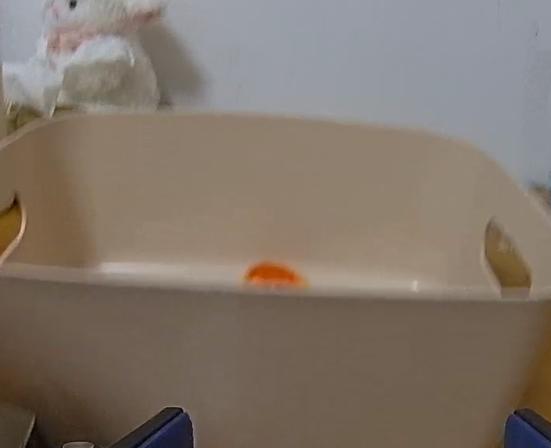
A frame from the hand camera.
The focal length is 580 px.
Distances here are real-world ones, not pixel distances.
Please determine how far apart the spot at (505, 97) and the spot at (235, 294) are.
52 centimetres
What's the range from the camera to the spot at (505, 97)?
61 centimetres
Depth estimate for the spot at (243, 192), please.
40 centimetres
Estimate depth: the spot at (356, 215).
40 centimetres
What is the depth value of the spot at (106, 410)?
23 centimetres
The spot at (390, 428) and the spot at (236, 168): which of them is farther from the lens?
the spot at (236, 168)
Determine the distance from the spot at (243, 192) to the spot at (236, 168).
2 centimetres
